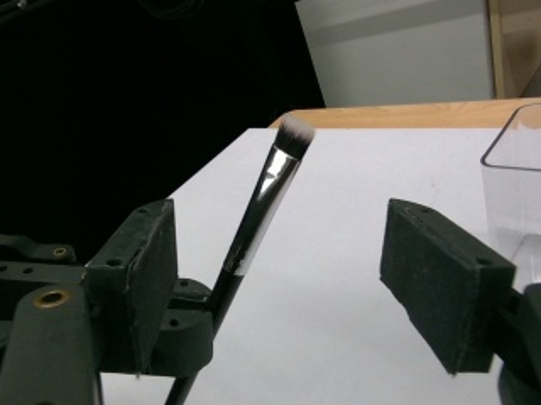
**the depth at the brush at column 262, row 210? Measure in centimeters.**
10.1 centimeters

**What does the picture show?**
A brush with a dark handle and a shiny metal ferrule is seen between two black gripper fingers above a white surface, with part of a clear container on the right.

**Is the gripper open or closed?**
The gripper is open.

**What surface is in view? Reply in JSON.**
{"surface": "table", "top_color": "white", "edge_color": "light wood"}

